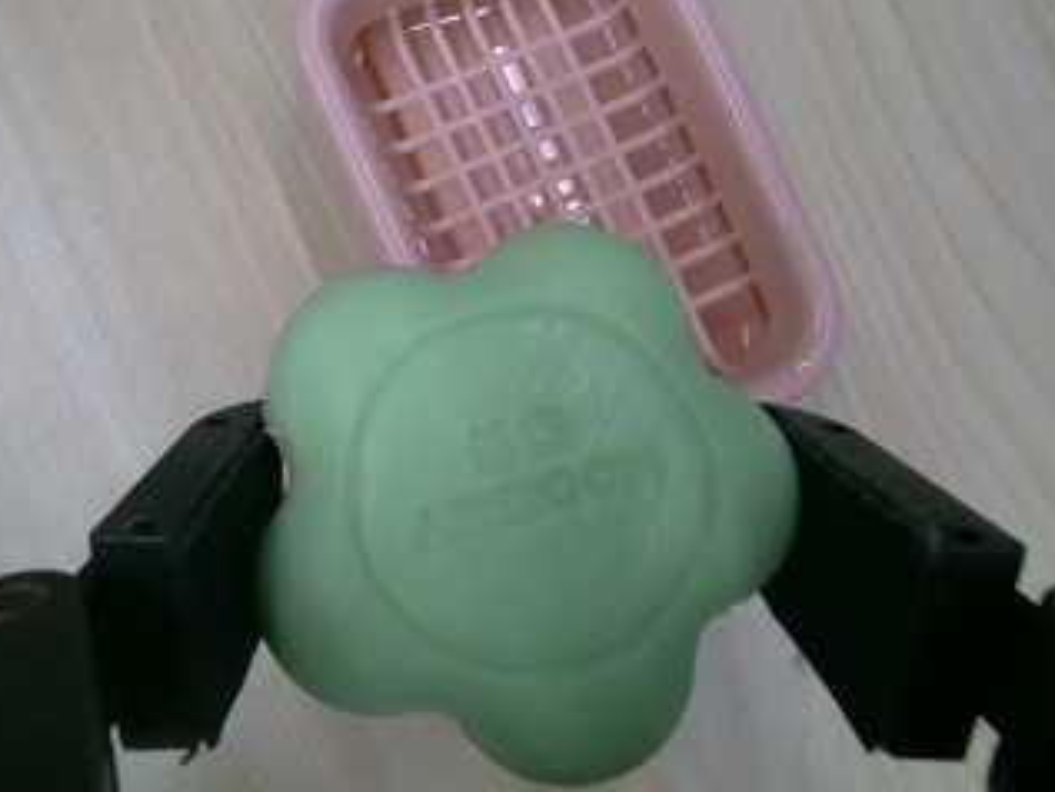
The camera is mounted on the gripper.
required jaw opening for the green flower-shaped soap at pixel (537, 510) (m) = 0.057
